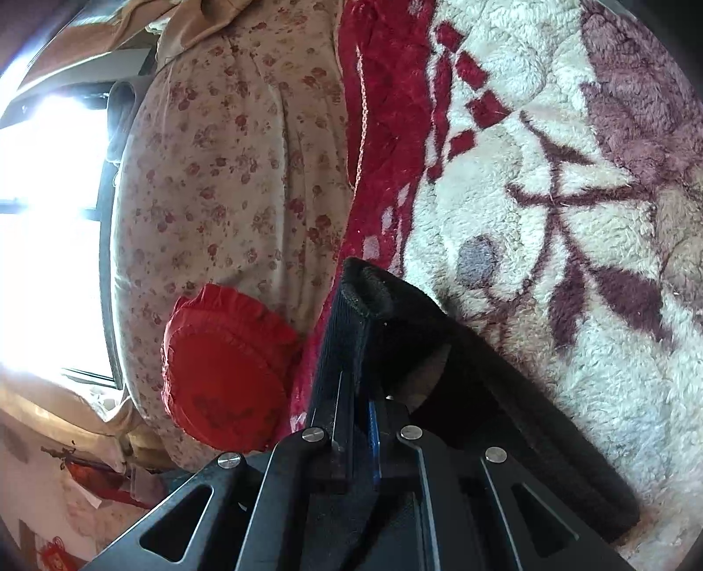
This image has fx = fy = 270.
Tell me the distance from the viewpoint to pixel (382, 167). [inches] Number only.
9
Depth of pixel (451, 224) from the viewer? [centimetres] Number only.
13
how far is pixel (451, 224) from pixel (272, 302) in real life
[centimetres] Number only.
38
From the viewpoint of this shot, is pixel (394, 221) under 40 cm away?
Yes.
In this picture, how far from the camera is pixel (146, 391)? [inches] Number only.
26
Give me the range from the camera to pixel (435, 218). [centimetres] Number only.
15
